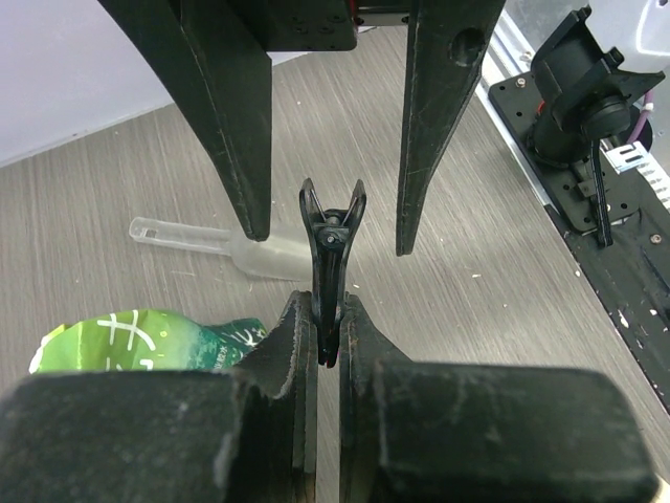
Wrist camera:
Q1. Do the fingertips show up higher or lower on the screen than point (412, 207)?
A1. lower

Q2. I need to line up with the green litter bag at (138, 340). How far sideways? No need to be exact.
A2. 12 centimeters left

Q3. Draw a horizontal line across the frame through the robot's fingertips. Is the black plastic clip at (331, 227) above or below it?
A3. above

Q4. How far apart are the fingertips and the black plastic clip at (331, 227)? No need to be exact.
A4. 3 centimeters

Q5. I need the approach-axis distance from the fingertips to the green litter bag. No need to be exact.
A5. 4 centimeters

